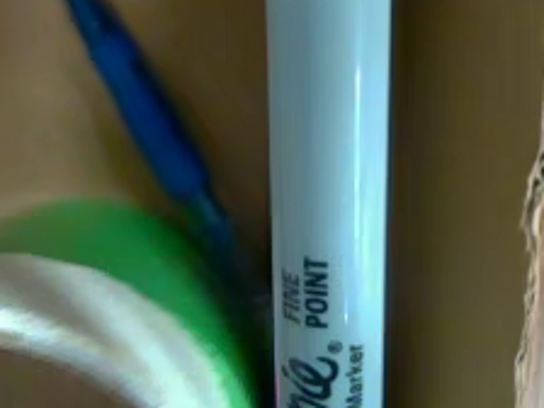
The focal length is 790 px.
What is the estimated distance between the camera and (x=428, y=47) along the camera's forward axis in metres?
0.172

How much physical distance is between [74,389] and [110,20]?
0.099 metres

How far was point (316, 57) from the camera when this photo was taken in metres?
0.076

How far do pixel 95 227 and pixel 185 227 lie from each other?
25 mm

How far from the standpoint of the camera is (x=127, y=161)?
203 mm

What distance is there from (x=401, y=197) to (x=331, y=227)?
0.378 ft

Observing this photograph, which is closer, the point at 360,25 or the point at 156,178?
the point at 360,25

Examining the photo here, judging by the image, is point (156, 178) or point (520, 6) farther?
point (156, 178)

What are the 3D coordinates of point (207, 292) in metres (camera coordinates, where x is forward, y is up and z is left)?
(0.188, -0.021, 0.015)

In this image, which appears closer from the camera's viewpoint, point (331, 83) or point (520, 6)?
point (331, 83)

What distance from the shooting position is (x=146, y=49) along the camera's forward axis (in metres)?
0.195

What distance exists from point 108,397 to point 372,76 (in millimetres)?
165

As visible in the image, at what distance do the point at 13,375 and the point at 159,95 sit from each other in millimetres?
86

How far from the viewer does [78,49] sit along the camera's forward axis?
0.639ft

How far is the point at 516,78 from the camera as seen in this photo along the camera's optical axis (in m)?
0.112

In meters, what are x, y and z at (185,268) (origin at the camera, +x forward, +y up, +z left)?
(0.187, -0.015, 0.020)

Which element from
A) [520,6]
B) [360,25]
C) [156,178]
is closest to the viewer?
[360,25]

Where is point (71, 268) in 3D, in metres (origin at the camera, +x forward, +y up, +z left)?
(0.155, -0.012, 0.038)

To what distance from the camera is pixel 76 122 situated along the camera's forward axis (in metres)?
0.200

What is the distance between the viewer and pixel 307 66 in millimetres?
76

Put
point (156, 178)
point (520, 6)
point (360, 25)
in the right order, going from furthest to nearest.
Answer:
point (156, 178)
point (520, 6)
point (360, 25)

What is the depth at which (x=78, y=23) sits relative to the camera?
0.192 metres

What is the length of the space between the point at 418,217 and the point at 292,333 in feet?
0.343
